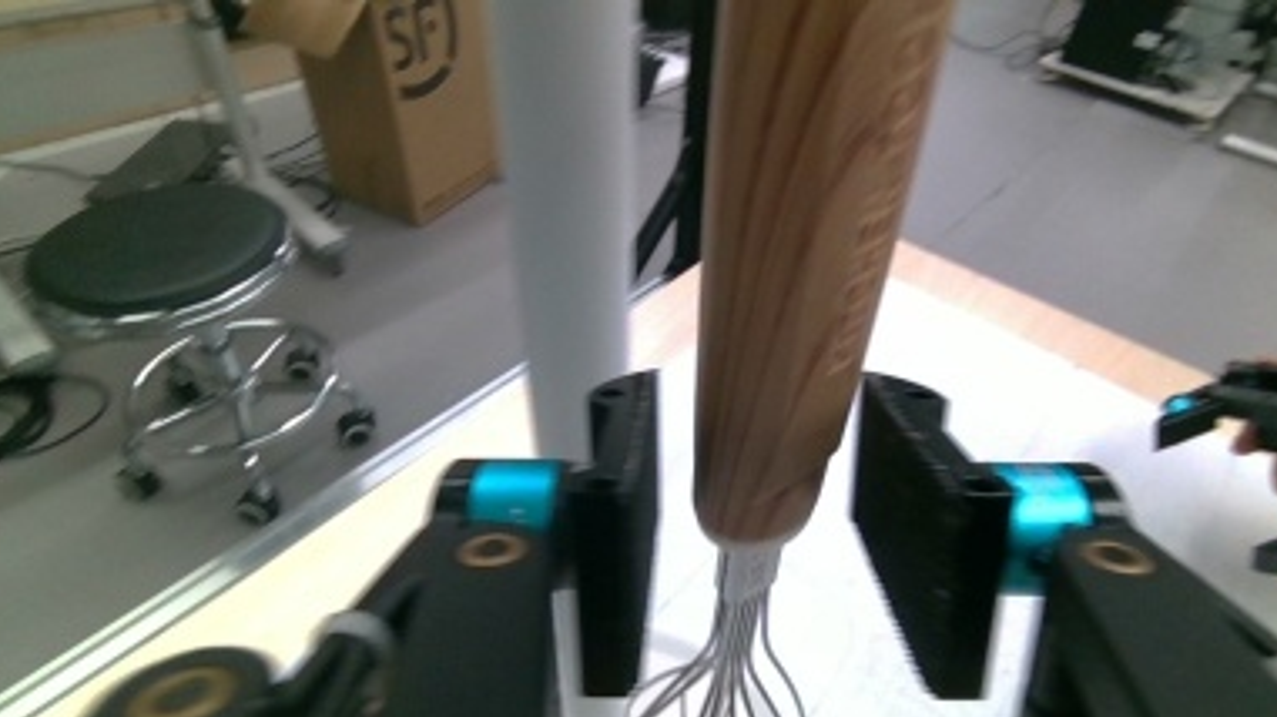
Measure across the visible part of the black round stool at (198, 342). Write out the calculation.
Real span ≈ 52.7 cm
Opposite edges: (131, 195), (277, 515)
Span in the image = √((277 - 131)² + (515 - 195)²) = 352 px
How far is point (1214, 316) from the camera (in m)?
2.09
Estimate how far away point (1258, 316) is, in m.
2.12
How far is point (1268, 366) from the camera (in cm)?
45.0
